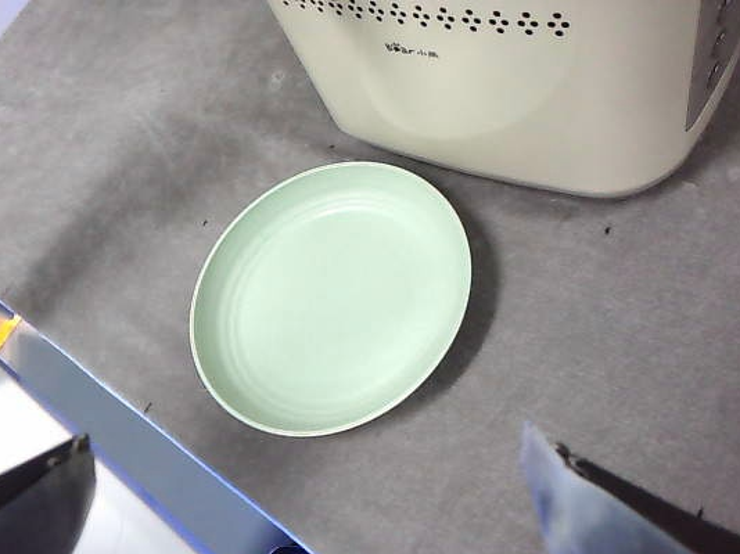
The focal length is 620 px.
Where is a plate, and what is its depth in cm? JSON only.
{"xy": [333, 295], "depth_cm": 42.8}
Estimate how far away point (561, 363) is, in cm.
35.5
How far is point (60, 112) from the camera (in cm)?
66.9
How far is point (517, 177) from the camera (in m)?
0.387
